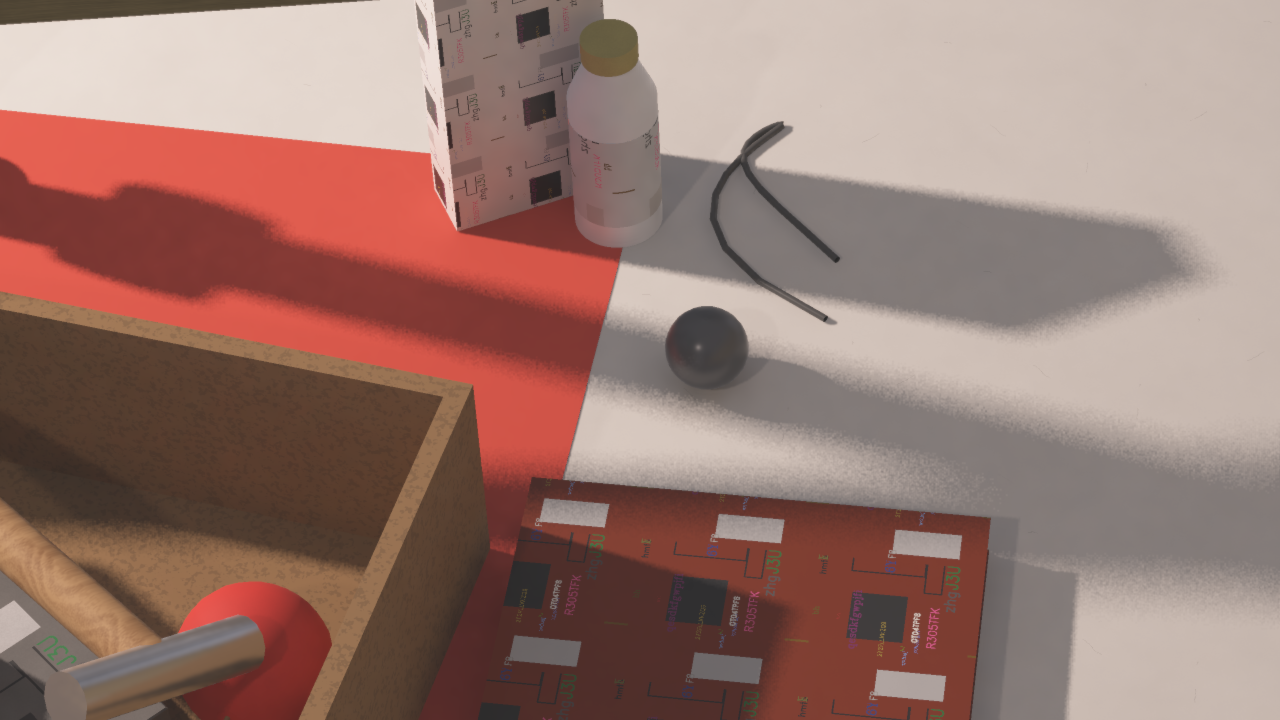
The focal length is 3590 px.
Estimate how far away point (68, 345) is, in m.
1.736
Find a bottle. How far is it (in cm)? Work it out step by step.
Location: (614, 139)
Endpoints: (569, 135), (658, 130)
Apparent span = √((658 − 569)² + (135 − 130)²) = 89 px
Actual span ≈ 4.6 cm
Distance = focal length × actual span / apparent span = 3590 × 4.6 / 89 = 185.6 cm
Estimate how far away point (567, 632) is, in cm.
170.4
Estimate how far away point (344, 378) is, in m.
1.693
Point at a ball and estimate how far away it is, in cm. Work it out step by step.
Location: (706, 347)
Endpoints: (677, 318), (736, 376)
Apparent span = √((736 − 677)² + (376 − 318)²) = 83 px
Actual span ≈ 4.2 cm
Distance = focal length × actual span / apparent span = 3590 × 4.2 / 83 = 181.7 cm
